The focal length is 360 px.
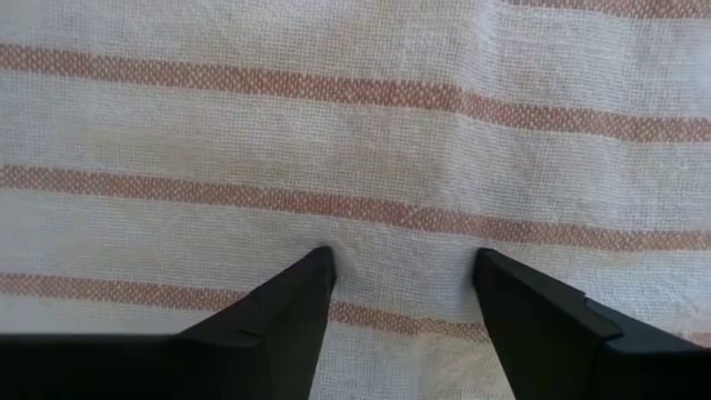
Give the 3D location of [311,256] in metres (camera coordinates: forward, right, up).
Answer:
(0.097, -0.013, -0.014)

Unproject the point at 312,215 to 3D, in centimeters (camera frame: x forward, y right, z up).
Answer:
(10.2, -1.3, -0.3)

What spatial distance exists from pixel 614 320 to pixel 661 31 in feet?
0.254

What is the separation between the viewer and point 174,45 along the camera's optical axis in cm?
9.4

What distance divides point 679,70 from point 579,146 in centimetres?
3.1

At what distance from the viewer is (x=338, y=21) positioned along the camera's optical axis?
0.093 m

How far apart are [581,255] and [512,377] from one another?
45 mm

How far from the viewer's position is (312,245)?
0.339 ft

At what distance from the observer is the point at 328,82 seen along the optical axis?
0.096m

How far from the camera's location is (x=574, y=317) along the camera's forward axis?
0.063 metres

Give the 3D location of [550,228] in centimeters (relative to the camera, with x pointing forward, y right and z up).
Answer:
(10.2, 5.5, -0.7)

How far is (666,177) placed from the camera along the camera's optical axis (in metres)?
0.099

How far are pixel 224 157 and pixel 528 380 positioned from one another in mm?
92

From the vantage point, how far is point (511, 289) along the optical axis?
81mm

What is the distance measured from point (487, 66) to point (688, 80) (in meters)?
0.053

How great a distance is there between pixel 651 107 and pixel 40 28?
0.163m

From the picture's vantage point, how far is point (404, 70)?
0.095 meters

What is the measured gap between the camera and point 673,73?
93mm
